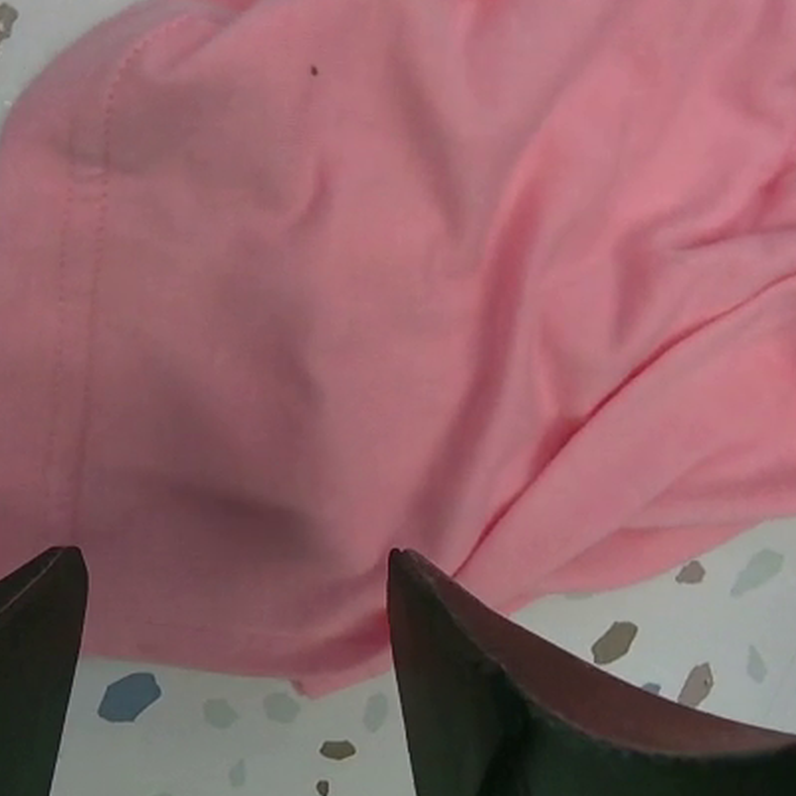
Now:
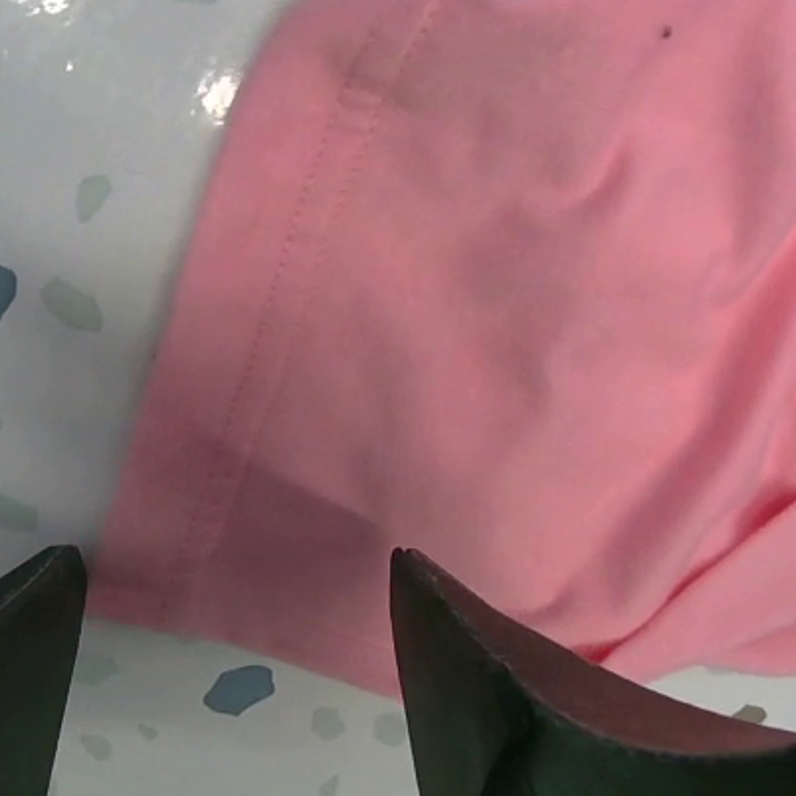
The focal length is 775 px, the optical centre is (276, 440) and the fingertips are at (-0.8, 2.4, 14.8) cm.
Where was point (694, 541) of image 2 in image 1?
[485, 487]
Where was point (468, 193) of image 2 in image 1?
[201, 230]
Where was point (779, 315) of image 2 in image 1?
[513, 275]
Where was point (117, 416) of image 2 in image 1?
out of view
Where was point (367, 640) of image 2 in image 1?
[235, 631]
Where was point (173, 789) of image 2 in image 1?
out of view
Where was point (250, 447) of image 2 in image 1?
[74, 481]
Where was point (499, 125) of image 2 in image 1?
[206, 171]
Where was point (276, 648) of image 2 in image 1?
[154, 653]
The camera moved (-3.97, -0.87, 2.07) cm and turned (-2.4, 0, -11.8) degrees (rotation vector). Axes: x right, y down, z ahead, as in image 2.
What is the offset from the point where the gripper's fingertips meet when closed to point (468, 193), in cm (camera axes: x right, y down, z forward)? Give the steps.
Match in image 1: (201, 230)
Lens distortion: small
Corrected for the turn = (201, 230) rotated by (2.4, 0, 11.8) degrees = (249, 184)
Parallax in x = 249 - 468 = -219 px
Pixels from centre = 249 - 276 = -27 px
Depth = (focal length · move right - pixels from centre · move ahead) / parallax = (775 · (-3.97) - (-27) · 2.07) / (-219) = (-3076.75 - (-55.89)) / (-219) = -3020.86 / (-219) = 13.8 cm
Right of the camera = (x - centre x) · depth / focal length = (468 - 276) · 13.8 / 775 = 3.4 cm
Down from the camera = (y - centre y) · depth / focal length = (193 - 440) · 13.8 / 775 = -4.4 cm
Offset = (right, down, depth) - fingertips = (3.4, -4.4, 13.8) - (-0.8, 2.4, 14.8) = (4.2, -6.8, -1.0) cm
Between the fingers? no
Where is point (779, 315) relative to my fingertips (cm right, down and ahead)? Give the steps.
Match in image 1: (513, 275)
Lens distortion: small
Corrected for the turn = (513, 275) rotated by (2.4, 0, 11.8) degrees = (547, 294)
Parallax in x = 547 - 779 = -232 px
Pixels from centre = 547 - 276 = 271 px
Depth = (focal length · move right - pixels from centre · move ahead) / parallax = (775 · (-3.97) - 271 · 2.07) / (-232) = (-3076.75 - 560.97) / (-232) = -3637.72 / (-232) = 15.7 cm
Right of the camera = (x - centre x) · depth / focal length = (779 - 276) · 15.7 / 775 = 10.2 cm
Down from the camera = (y - centre y) · depth / focal length = (315 - 440) · 15.7 / 775 = -2.5 cm
Offset = (right, down, depth) - fingertips = (10.2, -2.5, 15.7) - (-0.8, 2.4, 14.8) = (11.0, -4.9, 0.9) cm
Between the fingers? no
